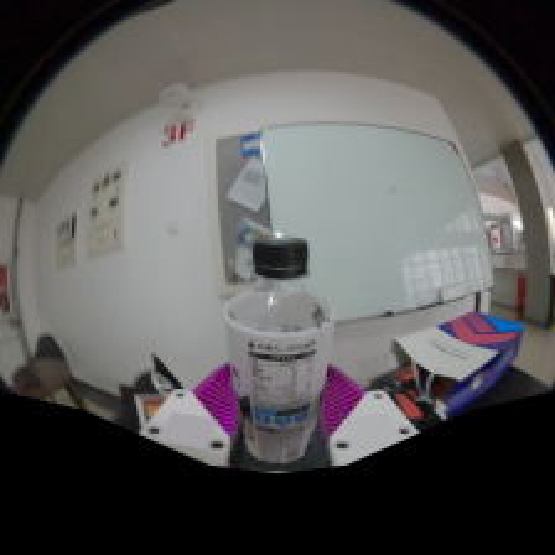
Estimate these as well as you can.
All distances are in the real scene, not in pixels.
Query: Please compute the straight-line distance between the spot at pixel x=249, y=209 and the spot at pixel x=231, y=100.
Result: about 92.0 centimetres
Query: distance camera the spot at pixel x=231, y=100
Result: about 114.5 centimetres
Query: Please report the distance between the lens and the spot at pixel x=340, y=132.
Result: about 80.3 centimetres
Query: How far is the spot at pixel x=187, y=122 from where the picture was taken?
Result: about 117.2 centimetres
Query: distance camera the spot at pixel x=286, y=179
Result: about 79.9 centimetres
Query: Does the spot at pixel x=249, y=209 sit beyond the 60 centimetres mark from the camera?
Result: yes
